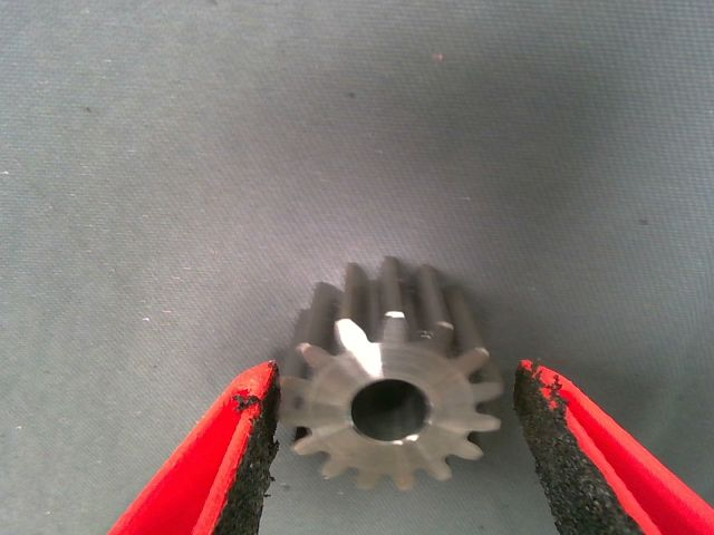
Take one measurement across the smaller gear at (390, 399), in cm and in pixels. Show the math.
True size ≈ 4.4 cm
Endpoints: (388, 475), (396, 261)
Size in the image = √((396 - 388)² + (475 - 261)²) = 214 px
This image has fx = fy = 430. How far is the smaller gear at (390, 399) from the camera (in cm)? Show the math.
Distance = focal length · true size / size in the image = 430 · 4.4 / 214 = 8.8 cm
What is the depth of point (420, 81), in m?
0.083
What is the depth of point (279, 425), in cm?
11.6
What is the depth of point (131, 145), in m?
0.087
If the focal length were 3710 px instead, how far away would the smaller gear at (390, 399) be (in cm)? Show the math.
Distance = focal length · true size / size in the image = 3710 · 4.4 / 214 = 76.3 cm
